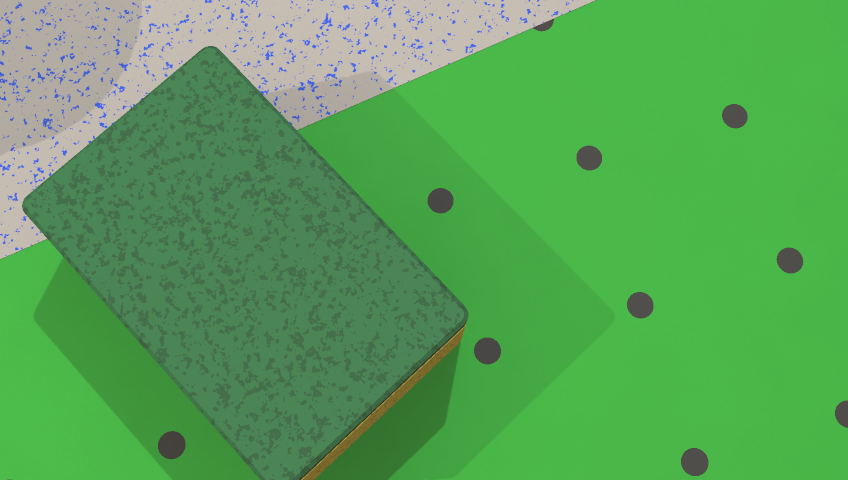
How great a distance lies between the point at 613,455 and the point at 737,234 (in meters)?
0.068

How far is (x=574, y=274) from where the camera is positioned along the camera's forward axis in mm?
280

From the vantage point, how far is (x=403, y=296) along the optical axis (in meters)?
0.239

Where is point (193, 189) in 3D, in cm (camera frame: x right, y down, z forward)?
(-5.3, -1.2, 24.5)

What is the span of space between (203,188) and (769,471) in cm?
15.7

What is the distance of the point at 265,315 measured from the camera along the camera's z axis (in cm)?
23.8

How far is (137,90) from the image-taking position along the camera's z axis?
0.290 m

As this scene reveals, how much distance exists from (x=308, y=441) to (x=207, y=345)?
0.031 metres

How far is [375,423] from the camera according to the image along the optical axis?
10.67 inches

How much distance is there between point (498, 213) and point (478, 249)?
0.037 ft

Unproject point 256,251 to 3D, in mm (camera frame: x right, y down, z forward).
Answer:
(-38, 3, 242)

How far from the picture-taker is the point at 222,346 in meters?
0.237

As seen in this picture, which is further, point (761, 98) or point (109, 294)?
point (761, 98)

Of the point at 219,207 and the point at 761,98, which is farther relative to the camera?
the point at 761,98

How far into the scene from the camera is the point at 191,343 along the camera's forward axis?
9.32 inches

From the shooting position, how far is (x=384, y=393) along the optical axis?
0.770 feet
